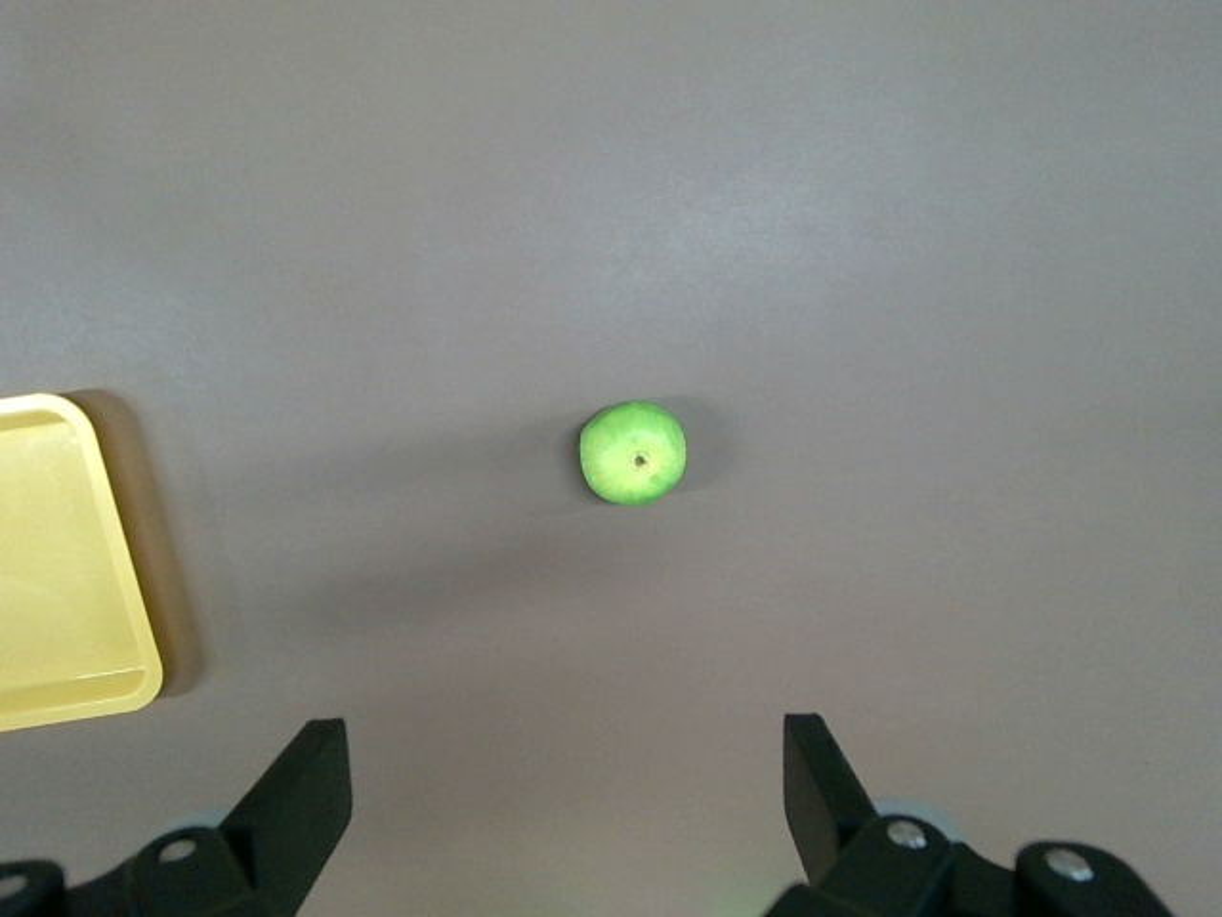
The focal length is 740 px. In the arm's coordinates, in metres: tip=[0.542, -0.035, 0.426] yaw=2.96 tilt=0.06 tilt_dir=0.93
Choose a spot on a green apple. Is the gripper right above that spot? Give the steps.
Green apple: at (634, 447)
Going straight down, the gripper lands at: (609, 457)
Gap right in the image ≈ 0.017 m
Gap up in the image ≈ 0.006 m
Image right, in the arm's axes = (cos(yaw), sin(yaw)) = (cos(2.96), sin(2.96)) = (-0.984, 0.181)
Image up, in the arm's axes = (-sin(yaw), cos(yaw)) = (-0.181, -0.984)
Move = gap right × image right + gap up × image up = 0.017 × (-0.984, 0.181) + 0.006 × (-0.181, -0.984) = (-0.018, -0.003) m
Target = tip + move = (0.542, -0.035) + (-0.018, -0.003) = (0.524, -0.038) m
Distance to move = √((-0.018)² + (-0.003)²) = 0.018 m
Lined up (within 0.02 m)? 0.018 < 0.02, so yes
